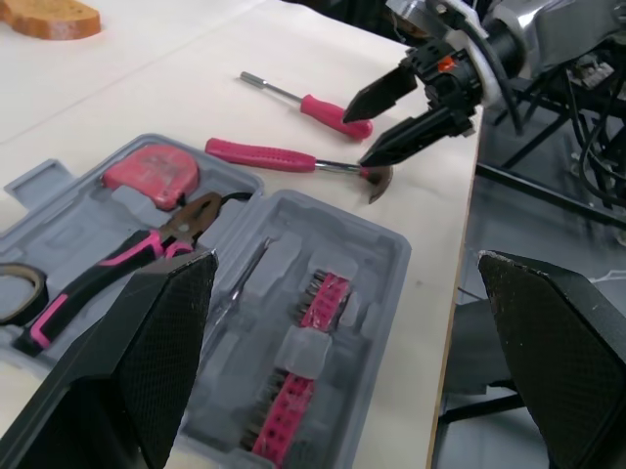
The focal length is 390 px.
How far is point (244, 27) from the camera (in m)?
0.558
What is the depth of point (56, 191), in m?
0.265
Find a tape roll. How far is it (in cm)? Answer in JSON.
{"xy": [33, 305], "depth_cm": 21.9}
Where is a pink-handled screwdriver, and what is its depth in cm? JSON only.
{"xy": [325, 112], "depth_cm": 42.6}
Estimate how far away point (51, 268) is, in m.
0.241
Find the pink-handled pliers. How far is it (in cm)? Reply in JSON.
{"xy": [168, 241], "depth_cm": 26.8}
